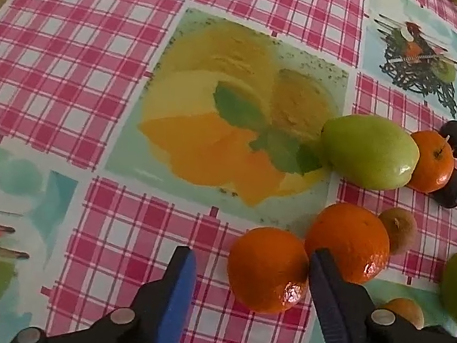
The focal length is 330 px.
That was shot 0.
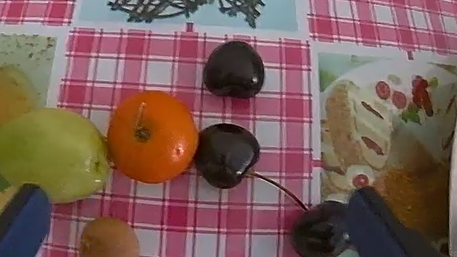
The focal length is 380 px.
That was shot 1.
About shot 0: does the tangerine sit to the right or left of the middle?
right

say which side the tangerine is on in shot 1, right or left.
left

